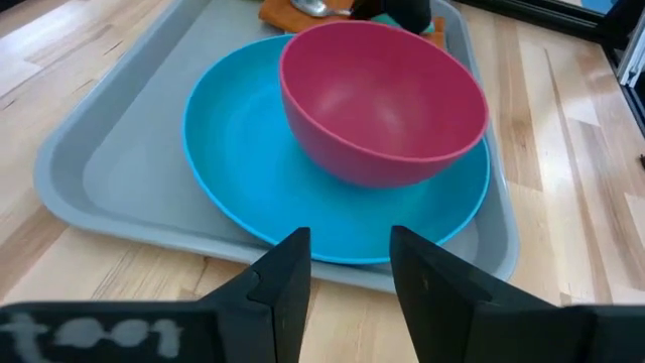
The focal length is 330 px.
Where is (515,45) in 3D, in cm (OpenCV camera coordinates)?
(28.2, -20.5, 47.8)

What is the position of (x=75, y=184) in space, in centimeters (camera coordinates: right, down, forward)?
(-18.1, -0.1, 23.4)

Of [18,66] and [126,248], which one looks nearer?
[126,248]

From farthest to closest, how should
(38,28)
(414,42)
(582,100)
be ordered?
1. (582,100)
2. (38,28)
3. (414,42)

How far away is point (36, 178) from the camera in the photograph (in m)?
0.22

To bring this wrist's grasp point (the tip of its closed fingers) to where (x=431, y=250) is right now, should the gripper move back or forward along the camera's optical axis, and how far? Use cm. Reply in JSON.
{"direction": "back", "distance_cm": 2.4}

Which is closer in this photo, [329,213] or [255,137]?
[329,213]

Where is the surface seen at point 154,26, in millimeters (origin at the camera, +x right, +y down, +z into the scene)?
(-174, -162, 331)

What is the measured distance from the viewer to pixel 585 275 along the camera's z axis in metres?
0.26

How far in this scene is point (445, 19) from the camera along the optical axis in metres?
0.47

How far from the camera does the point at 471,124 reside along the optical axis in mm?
234

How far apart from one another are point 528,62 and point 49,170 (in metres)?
0.55

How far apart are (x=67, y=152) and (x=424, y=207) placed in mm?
274

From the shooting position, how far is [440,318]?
73 millimetres

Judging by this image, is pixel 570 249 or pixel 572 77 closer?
pixel 570 249

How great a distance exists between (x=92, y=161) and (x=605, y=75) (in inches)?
25.29

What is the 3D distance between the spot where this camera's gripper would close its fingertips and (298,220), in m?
0.14

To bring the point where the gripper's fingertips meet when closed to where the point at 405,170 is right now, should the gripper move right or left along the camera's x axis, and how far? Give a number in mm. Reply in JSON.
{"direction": "right", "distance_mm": 38}

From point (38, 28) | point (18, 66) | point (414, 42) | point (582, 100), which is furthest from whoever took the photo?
point (582, 100)

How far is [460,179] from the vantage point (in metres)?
0.27

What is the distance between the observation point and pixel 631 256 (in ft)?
0.92

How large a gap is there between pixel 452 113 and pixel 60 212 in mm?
282

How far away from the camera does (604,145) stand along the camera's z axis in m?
0.37

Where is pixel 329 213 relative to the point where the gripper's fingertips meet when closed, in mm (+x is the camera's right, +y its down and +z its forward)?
(-7, 3, 141)

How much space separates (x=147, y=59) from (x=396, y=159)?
0.27 metres

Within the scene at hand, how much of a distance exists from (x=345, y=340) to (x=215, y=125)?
0.637ft

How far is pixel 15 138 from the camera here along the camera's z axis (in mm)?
255
